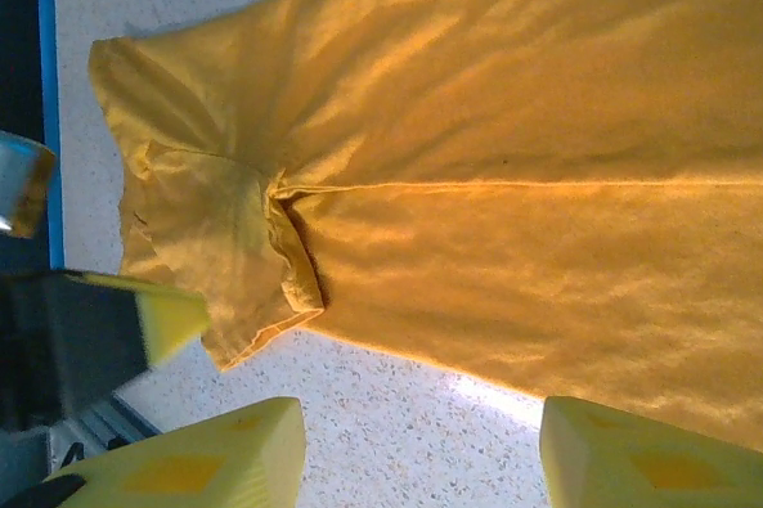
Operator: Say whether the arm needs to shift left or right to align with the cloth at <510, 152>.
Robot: Right.
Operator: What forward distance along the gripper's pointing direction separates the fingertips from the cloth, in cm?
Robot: 15 centimeters.
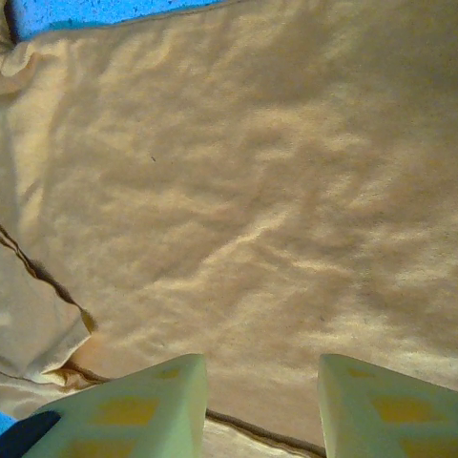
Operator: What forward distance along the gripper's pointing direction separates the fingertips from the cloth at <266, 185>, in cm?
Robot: 11 centimeters.
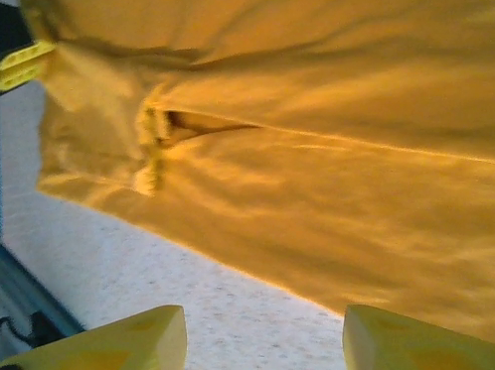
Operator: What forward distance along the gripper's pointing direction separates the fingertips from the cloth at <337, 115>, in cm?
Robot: 13 centimeters.
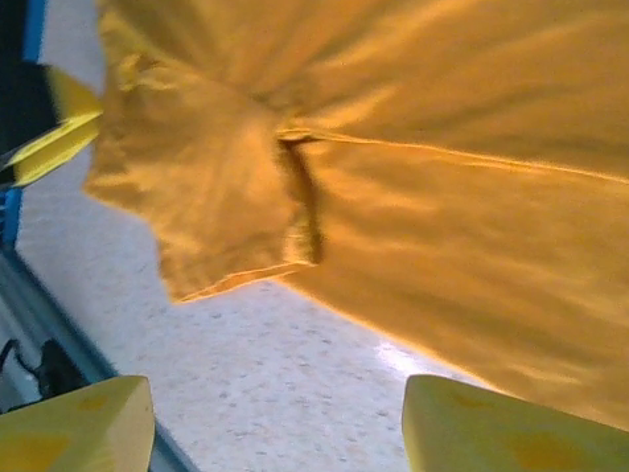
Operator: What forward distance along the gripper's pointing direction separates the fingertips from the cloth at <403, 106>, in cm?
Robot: 17 centimeters.
